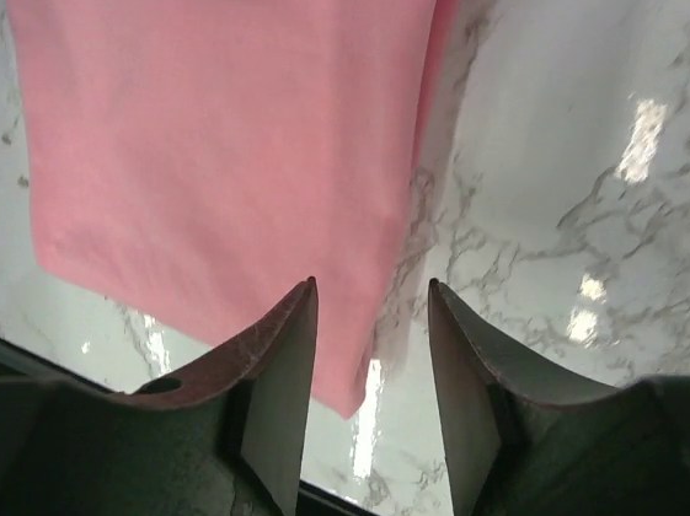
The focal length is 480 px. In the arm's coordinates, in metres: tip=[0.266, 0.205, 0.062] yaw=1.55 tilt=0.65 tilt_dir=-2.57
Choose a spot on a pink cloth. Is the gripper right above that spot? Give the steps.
Pink cloth: pixel (228, 84)
Where the gripper would land: (422, 239)
Gap right in the image ≈ -0.074 m
Gap up in the image ≈ 0.059 m
Image right, in the arm's axes = (cos(yaw), sin(yaw)) = (cos(1.55), sin(1.55)) = (0.021, 1.000)
Image up, in the arm's axes = (-sin(yaw), cos(yaw)) = (-1.000, 0.021)
Move = gap right × image right + gap up × image up = -0.074 × (0.021, 1.000) + 0.059 × (-1.000, 0.021) = (-0.061, -0.073) m
Goal = tip + move = (0.266, 0.205) + (-0.061, -0.073) = (0.205, 0.132) m
Distance to move = √((-0.061)² + (-0.073)²) = 0.095 m
Lined up (within 0.02 m)? 0.095 ≥ 0.02, so no
